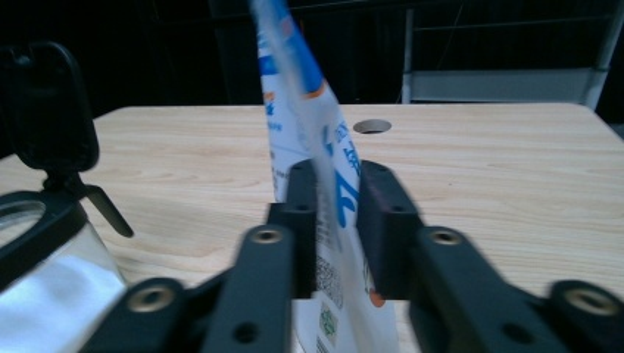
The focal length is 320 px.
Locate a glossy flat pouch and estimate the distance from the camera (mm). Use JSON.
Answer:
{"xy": [295, 88], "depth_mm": 103}

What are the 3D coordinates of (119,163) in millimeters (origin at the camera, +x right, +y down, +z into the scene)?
(-255, -16, 424)

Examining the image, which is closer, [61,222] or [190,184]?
[61,222]

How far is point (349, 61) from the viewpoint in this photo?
1.537 m

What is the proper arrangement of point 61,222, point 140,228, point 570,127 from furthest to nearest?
point 570,127 → point 140,228 → point 61,222

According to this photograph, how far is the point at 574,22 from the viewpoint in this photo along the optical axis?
127.4 centimetres

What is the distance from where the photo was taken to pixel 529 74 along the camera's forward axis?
1329mm

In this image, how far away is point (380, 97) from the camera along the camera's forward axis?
1.849m

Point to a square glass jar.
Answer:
(44, 280)

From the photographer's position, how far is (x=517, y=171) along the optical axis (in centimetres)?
28.8

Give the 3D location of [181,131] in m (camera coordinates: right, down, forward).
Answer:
(-0.204, -0.070, 0.501)

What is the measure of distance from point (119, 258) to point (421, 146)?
309 mm

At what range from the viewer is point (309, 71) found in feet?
0.333

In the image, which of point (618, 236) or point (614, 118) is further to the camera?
point (614, 118)

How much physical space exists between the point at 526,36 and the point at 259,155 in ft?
4.992

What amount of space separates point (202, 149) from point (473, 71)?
4.560 ft

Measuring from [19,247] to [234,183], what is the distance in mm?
197

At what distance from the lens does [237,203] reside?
0.996 feet

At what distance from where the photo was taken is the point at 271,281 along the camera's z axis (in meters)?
0.057
